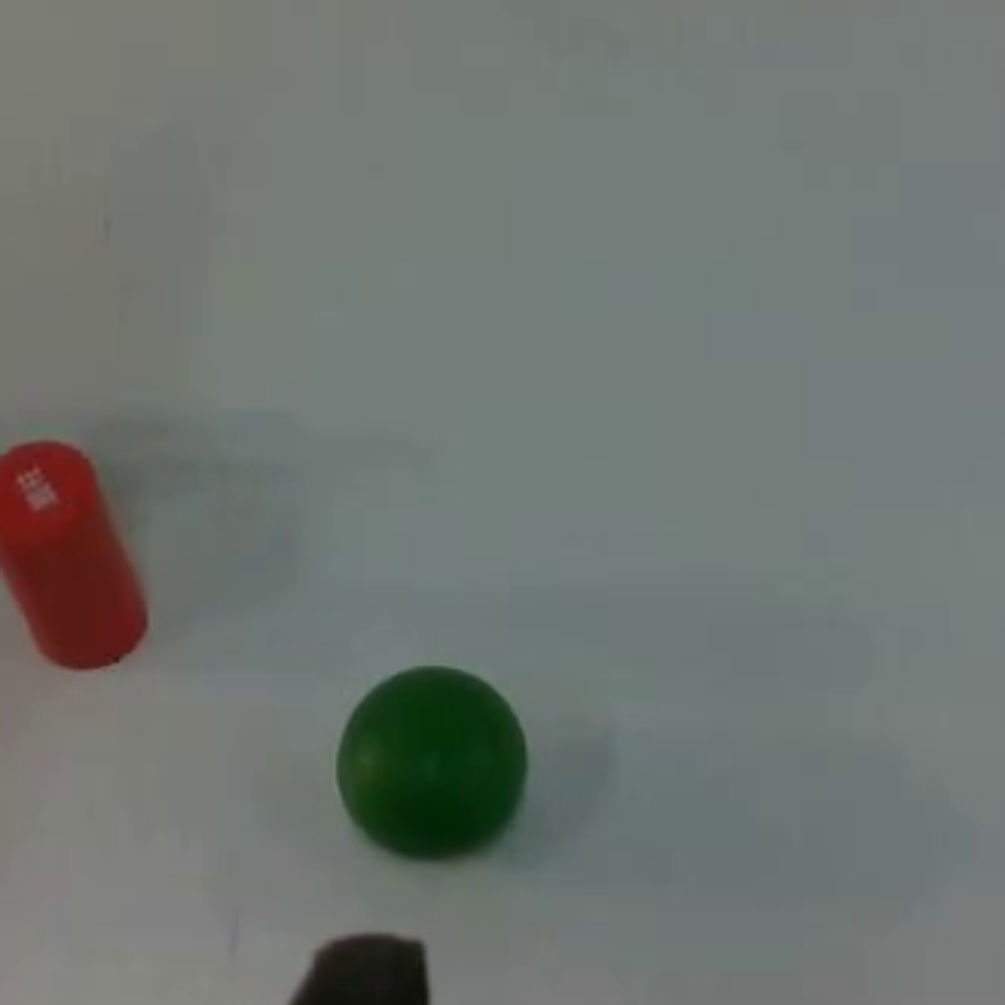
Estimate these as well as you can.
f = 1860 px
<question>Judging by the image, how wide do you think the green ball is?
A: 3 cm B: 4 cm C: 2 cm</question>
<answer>B</answer>
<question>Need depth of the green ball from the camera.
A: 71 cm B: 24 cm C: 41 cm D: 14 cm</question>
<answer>C</answer>
